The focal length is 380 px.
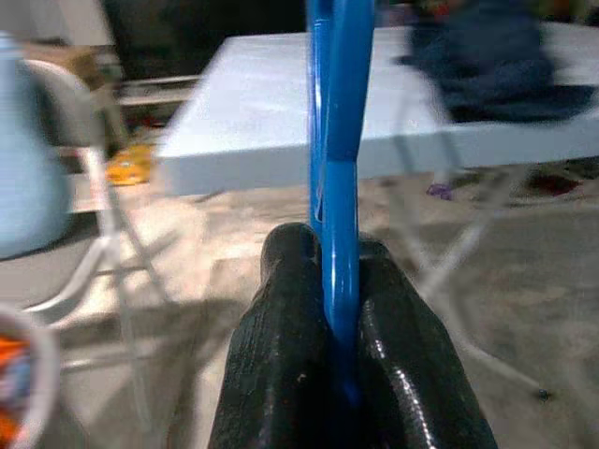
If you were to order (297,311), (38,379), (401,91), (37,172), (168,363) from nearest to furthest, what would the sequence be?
(297,311) → (38,379) → (401,91) → (37,172) → (168,363)

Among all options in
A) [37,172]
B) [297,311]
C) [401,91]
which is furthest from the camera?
[37,172]

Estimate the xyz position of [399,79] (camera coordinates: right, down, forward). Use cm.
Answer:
(12.2, -18.5, 48.4)

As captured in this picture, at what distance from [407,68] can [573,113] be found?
234mm

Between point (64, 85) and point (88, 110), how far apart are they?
0.240 feet

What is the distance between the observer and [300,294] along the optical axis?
0.07 meters

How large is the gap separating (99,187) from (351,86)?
0.89 meters

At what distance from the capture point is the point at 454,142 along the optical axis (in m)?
0.36

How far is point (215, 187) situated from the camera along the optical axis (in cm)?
37.4

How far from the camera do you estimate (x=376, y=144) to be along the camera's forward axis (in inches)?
13.82

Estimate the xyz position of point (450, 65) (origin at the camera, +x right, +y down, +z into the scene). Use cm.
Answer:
(16.4, -17.7, 42.2)

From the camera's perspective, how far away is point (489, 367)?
88.9 cm

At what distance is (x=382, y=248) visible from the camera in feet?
0.25

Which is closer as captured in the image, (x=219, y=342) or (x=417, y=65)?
(x=417, y=65)

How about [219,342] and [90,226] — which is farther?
[219,342]

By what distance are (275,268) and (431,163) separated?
326 millimetres

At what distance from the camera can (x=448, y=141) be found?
35.7 centimetres

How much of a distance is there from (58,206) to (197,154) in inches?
23.97

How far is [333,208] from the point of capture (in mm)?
69

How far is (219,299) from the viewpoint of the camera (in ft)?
3.96

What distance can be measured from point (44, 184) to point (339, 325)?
89.9 cm

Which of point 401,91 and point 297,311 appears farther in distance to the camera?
point 401,91

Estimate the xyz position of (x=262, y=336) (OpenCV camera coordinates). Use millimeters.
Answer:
(-6, 17, 59)
